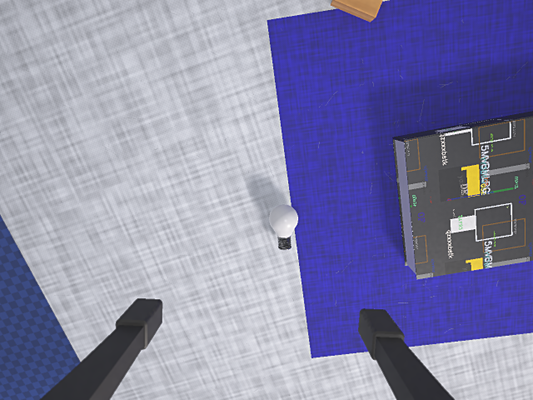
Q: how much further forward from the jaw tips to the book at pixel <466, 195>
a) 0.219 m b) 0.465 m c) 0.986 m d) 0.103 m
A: a
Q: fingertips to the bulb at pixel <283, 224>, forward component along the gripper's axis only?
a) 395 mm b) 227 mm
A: b
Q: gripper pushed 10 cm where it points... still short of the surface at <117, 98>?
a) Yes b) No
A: a
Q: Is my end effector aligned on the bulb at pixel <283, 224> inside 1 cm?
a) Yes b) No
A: b
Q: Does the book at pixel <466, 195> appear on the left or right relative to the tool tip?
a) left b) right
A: b
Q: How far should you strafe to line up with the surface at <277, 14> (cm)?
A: 1.1 cm right
